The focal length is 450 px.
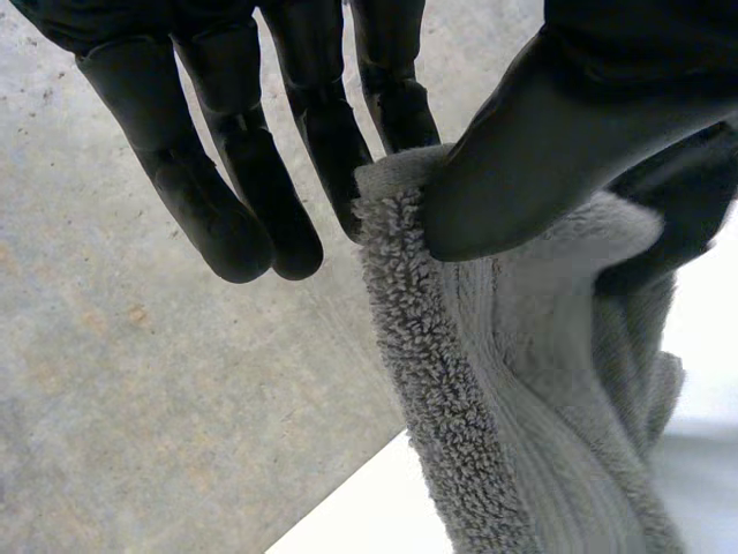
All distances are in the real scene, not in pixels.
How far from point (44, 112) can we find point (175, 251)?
0.289 metres

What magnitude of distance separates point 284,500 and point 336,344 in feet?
0.851

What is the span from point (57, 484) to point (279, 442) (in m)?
0.310

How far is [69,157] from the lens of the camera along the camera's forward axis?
695mm

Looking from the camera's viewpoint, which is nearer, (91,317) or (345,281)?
(91,317)

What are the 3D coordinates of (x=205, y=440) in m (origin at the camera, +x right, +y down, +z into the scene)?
(-0.253, 0.246, 0.694)

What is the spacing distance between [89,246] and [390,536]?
0.593 m

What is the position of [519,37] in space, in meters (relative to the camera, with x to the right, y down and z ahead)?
(0.336, -0.548, 1.011)

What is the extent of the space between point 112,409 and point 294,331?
291 millimetres

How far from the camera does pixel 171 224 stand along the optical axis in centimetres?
72.5

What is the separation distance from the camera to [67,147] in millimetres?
696

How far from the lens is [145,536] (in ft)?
2.135

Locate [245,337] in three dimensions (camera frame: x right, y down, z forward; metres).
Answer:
(-0.203, 0.092, 0.734)

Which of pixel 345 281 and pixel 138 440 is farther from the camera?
pixel 345 281

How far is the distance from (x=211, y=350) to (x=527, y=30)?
964 millimetres

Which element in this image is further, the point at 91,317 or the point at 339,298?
the point at 339,298

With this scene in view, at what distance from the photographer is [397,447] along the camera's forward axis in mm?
732

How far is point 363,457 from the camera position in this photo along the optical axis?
0.762 meters

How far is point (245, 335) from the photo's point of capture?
73.5 cm

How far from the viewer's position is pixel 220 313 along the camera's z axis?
2.387ft

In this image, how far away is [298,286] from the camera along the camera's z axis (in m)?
0.772
